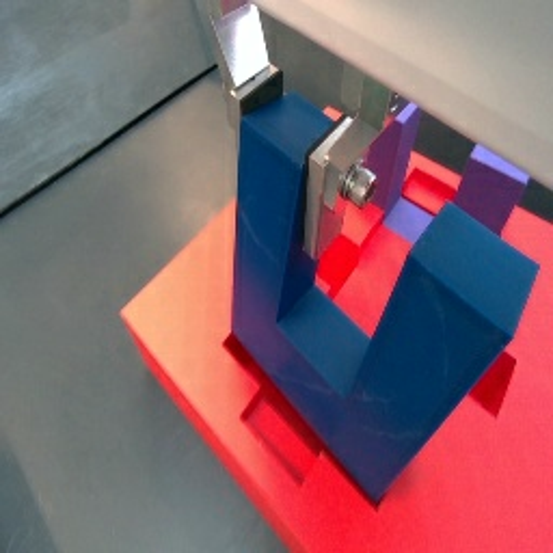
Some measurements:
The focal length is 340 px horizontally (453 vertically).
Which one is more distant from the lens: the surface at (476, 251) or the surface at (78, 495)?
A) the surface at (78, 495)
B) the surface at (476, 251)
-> A
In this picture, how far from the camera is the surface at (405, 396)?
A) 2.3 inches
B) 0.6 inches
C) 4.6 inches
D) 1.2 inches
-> C
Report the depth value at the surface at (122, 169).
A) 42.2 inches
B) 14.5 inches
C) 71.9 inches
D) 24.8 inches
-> B
